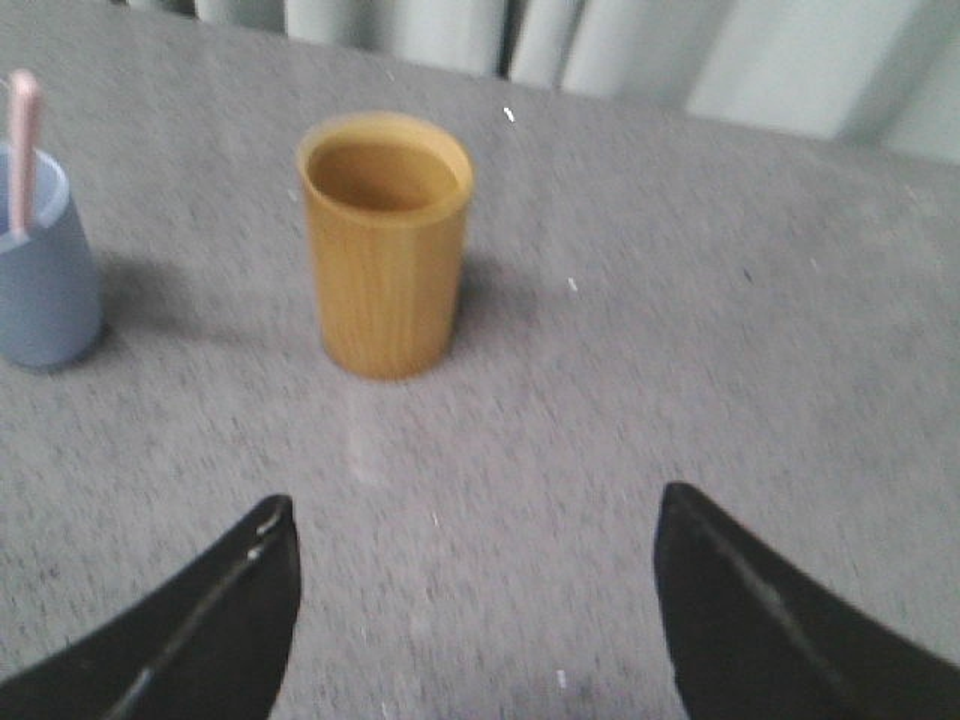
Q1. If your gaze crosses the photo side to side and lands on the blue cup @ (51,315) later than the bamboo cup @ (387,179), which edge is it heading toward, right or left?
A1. left

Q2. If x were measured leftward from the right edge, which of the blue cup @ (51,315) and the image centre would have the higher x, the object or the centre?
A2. the object

